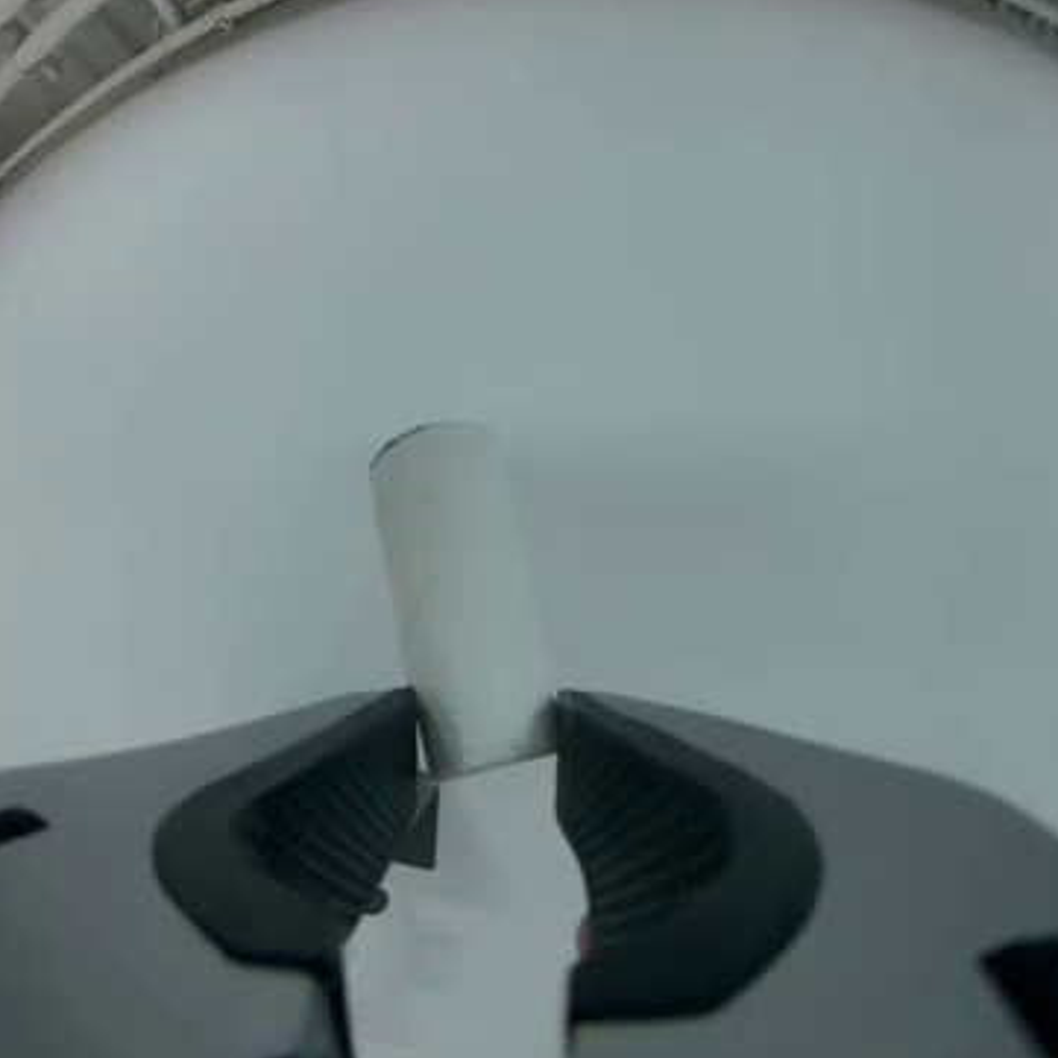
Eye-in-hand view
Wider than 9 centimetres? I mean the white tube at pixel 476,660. No.
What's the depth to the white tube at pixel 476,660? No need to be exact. 11 centimetres.
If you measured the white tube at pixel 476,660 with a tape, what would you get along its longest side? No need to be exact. 9 centimetres.
